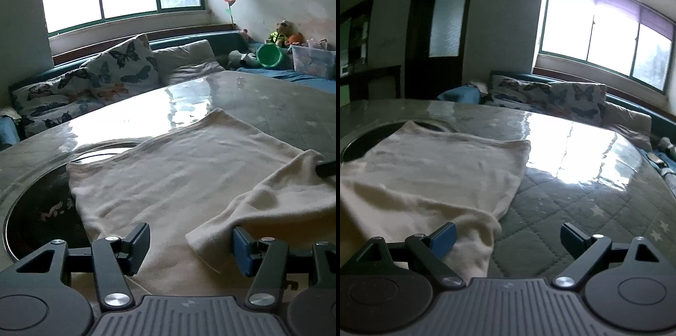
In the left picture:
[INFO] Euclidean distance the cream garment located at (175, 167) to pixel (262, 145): 12.9cm
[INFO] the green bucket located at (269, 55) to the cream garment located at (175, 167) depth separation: 166.6cm
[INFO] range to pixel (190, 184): 29.4cm
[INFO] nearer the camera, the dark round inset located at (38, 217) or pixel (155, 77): the dark round inset located at (38, 217)
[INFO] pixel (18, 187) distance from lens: 36.3cm
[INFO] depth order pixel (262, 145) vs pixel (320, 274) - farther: pixel (262, 145)
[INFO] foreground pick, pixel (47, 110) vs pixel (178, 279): pixel (178, 279)
